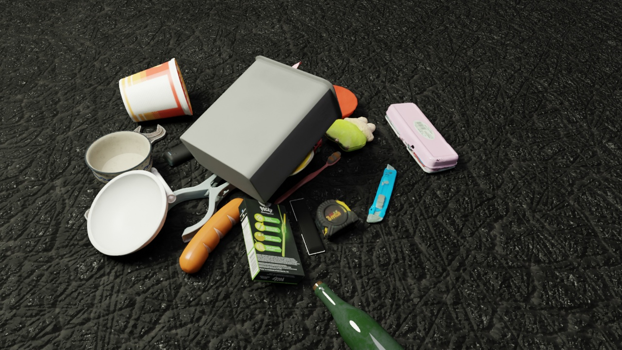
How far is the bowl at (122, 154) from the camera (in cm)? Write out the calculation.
Endpoints: (84, 157), (152, 157)
Actual size ≈ 12.5 cm
Size in the image = 152 - 84 = 68 px
Focal length ≈ 450 px
Distance from the camera = focal length × actual size / size in the image = 450 × 12.5 / 68 = 82.7 cm
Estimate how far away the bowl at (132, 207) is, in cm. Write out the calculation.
Endpoints: (127, 171), (127, 254)
Actual size ≈ 14.0 cm
Size in the image = 254 - 171 = 83 px
Distance from the camera = focal length × actual size / size in the image = 450 × 14.0 / 83 = 75.9 cm
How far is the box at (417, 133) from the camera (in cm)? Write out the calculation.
Endpoints: (391, 104), (447, 169)
Actual size ≈ 18.3 cm
Size in the image = √((447 - 391)² + (169 - 104)²) = 86 px
Distance from the camera = focal length × actual size / size in the image = 450 × 18.3 / 86 = 95.8 cm
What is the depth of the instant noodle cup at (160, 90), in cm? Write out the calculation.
Endpoints: (124, 107), (185, 86)
Actual size ≈ 13.9 cm
Size in the image = √((185 - 124)² + (107 - 86)²) = 65 px
Distance from the camera = focal length × actual size / size in the image = 450 × 13.9 / 65 = 96.2 cm
